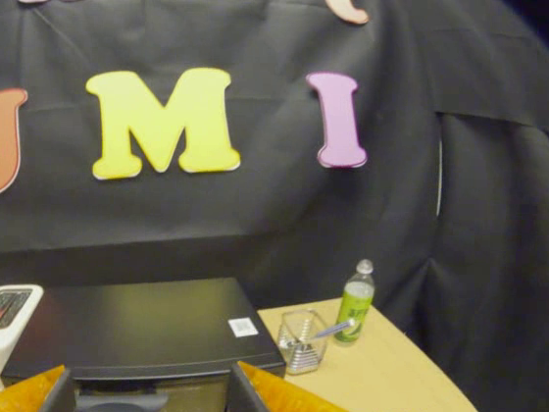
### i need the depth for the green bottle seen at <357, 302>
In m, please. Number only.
0.581

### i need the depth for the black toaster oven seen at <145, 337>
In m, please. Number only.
0.324

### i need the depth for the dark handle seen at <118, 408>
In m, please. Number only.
0.227

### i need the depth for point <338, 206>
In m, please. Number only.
0.864

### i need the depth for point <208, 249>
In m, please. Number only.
0.731

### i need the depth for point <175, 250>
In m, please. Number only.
0.699

